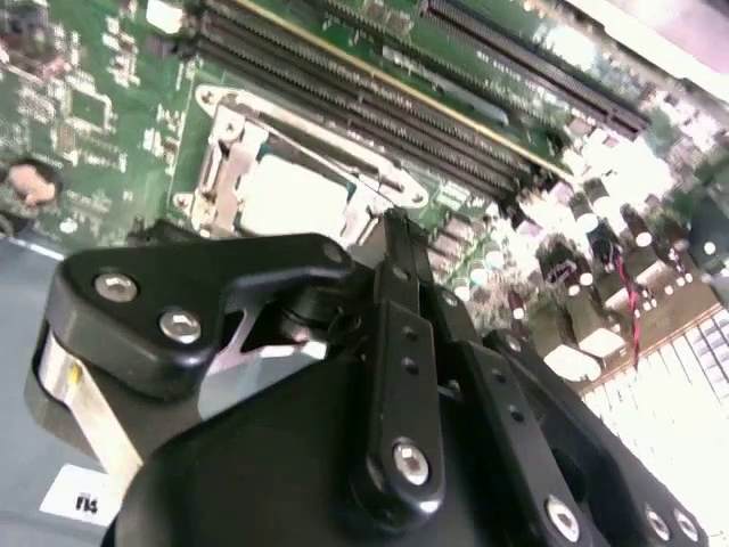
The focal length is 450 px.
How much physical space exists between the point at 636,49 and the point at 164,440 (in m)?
0.108

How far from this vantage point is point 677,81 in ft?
0.295

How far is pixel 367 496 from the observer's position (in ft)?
0.197

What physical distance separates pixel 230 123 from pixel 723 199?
0.625 ft

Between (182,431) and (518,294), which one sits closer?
(182,431)

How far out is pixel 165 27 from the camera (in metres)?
0.143

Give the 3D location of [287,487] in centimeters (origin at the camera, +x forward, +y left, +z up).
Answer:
(5.9, 1.0, -2.8)

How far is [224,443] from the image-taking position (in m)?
0.061

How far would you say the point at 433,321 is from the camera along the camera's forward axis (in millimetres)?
112

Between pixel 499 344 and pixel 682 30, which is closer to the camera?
pixel 682 30

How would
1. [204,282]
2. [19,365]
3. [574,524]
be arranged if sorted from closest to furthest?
[574,524]
[204,282]
[19,365]

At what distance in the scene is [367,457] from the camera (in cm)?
6.1

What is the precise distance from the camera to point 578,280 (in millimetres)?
203

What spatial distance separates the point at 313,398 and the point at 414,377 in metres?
0.018

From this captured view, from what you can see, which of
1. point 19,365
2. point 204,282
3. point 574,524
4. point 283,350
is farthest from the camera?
point 19,365

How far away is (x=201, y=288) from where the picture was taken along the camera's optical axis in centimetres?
8.2

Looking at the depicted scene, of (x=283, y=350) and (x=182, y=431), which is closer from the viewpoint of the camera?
(x=182, y=431)

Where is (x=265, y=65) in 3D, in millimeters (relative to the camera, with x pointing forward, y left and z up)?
(165, 35, 75)

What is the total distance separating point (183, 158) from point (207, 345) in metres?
0.148

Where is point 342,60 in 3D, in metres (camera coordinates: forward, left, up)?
(0.158, 0.007, 0.074)

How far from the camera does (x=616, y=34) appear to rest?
8.5 centimetres

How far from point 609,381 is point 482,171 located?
0.379 ft

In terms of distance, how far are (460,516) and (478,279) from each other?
0.512ft
